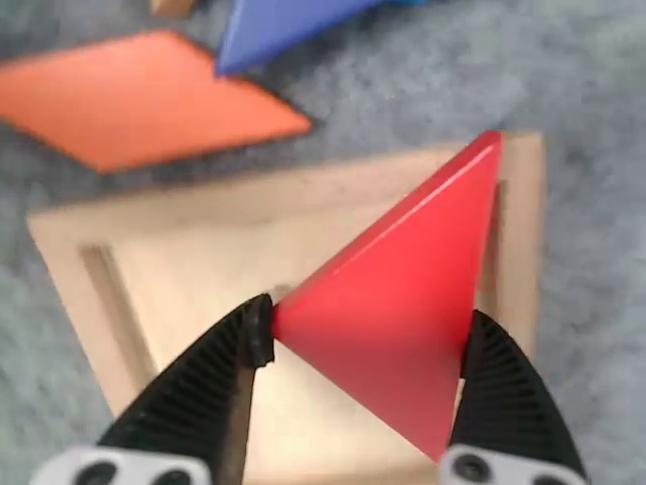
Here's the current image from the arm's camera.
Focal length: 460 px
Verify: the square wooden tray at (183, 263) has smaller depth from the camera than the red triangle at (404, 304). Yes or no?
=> No
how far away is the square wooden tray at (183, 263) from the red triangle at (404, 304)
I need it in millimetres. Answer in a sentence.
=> As the crow flies, the red triangle at (404, 304) to the square wooden tray at (183, 263) is 71 mm.
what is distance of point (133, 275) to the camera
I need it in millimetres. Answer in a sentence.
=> The distance between the camera and point (133, 275) comes out to 145 mm.
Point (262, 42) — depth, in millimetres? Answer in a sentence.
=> Point (262, 42) sits 131 mm from the camera.
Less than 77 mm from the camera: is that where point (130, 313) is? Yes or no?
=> No
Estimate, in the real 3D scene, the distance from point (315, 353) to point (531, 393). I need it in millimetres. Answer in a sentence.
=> The vector from point (315, 353) to point (531, 393) has a length of 55 mm.
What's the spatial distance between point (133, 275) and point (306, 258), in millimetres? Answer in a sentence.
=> Taking depth into account, point (133, 275) and point (306, 258) are 55 mm apart.
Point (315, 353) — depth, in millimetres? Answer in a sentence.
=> Point (315, 353) appears at a camera distance of 127 mm.
